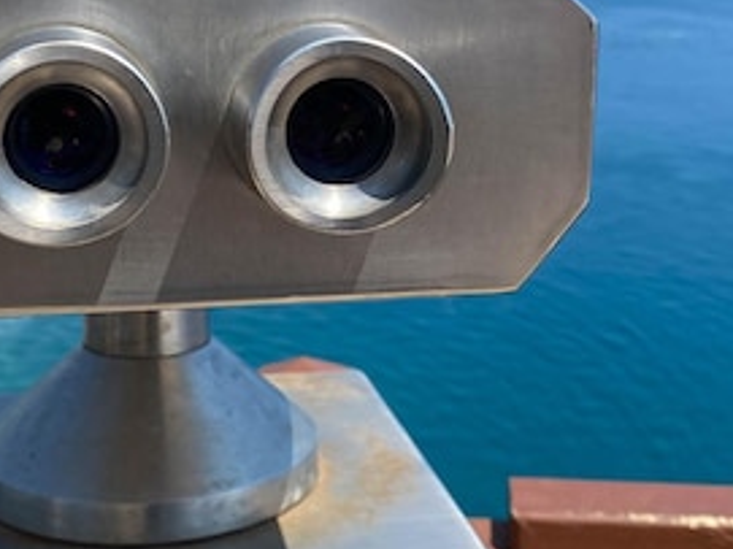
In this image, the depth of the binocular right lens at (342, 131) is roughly 25.7 inches.
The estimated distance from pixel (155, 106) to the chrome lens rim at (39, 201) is 1.7 inches.
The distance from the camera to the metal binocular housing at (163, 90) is 24.6 inches.
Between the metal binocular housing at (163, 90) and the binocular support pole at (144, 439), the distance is 5.7 inches.
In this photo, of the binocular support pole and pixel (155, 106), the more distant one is the binocular support pole.
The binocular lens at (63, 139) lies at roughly 25.3 inches from the camera.
